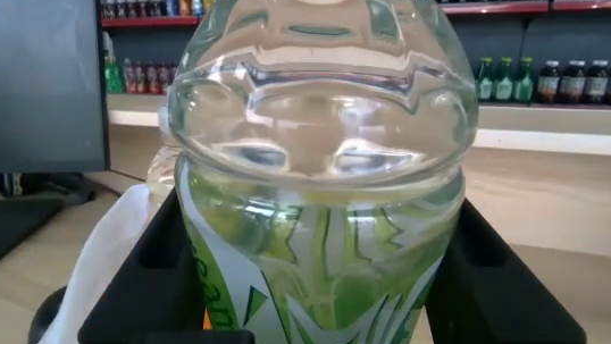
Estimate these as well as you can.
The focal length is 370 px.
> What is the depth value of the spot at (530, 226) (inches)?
about 19.1in
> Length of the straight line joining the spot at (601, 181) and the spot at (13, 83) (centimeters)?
about 71.7cm
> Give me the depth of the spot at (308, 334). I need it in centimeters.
about 8.0cm
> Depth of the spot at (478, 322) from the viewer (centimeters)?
about 7.0cm
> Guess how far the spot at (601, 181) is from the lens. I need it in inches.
about 17.6in
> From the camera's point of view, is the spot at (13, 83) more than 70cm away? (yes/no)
no
